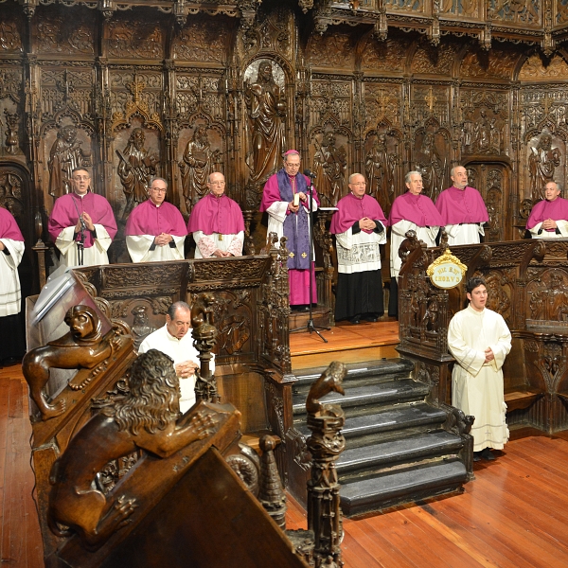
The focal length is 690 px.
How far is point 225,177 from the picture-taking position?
9484 millimetres

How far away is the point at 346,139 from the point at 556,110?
370cm

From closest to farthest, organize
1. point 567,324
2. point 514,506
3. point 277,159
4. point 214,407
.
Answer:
1. point 214,407
2. point 514,506
3. point 567,324
4. point 277,159

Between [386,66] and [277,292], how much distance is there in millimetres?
5383

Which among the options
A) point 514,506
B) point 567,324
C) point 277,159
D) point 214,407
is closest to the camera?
point 214,407

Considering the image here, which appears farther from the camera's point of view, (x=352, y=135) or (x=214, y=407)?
(x=352, y=135)

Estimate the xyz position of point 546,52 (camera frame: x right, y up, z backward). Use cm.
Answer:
(411, 362, -1080)

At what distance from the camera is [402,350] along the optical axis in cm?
755

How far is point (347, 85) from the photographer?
33.3 feet

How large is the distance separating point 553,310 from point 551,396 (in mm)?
1008

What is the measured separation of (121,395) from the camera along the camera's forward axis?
3490 millimetres

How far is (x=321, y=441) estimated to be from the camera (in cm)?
240

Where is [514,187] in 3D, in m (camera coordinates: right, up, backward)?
(3.78, 1.58, -11.33)

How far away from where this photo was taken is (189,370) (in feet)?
17.6

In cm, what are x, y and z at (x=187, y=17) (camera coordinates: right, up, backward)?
(-125, 347, -898)

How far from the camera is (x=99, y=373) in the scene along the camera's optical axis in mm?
3248

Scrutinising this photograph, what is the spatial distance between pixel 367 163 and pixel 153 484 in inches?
340

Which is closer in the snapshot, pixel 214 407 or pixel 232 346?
pixel 214 407

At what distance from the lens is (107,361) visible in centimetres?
325

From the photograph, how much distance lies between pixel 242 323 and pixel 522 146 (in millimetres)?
6808

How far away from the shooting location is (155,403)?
6.88 feet

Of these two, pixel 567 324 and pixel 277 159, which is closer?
pixel 567 324

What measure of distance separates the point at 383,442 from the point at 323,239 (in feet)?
11.4
